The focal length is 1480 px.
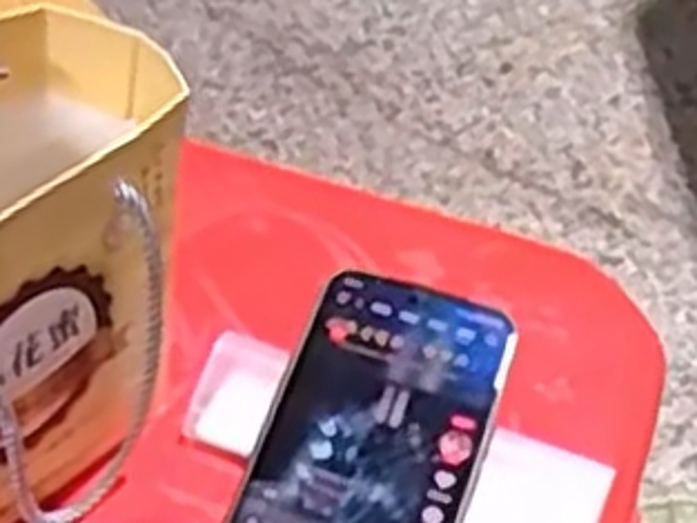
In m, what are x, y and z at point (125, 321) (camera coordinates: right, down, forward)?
(-0.074, 0.020, 0.487)

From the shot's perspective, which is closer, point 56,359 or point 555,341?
point 56,359

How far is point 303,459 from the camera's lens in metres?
0.513

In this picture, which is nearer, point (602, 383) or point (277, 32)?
point (602, 383)

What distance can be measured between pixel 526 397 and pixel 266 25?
993mm

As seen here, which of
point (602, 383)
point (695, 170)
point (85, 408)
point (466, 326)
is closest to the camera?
point (85, 408)

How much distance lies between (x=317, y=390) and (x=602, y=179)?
3.046 ft

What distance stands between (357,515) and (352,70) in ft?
3.348

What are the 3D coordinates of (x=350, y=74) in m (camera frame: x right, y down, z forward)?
(0.001, -0.186, 1.484)

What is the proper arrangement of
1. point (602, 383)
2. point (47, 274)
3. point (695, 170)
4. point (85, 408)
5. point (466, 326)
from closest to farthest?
point (47, 274), point (85, 408), point (466, 326), point (602, 383), point (695, 170)

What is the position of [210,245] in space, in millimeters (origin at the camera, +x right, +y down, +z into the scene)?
(-59, -7, 629)

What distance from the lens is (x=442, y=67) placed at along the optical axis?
4.919ft

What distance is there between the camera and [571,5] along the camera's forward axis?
5.257 feet

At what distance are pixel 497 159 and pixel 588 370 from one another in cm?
84.4

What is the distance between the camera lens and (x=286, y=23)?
5.013ft

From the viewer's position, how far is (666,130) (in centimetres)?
147.1

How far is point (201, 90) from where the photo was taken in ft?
4.750

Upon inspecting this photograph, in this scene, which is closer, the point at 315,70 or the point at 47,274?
the point at 47,274

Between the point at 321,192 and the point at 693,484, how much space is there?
2.009ft

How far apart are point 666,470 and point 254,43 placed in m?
0.605

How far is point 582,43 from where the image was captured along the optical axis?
5.115 feet

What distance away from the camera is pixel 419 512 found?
0.505 m

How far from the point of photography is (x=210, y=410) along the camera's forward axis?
552 mm
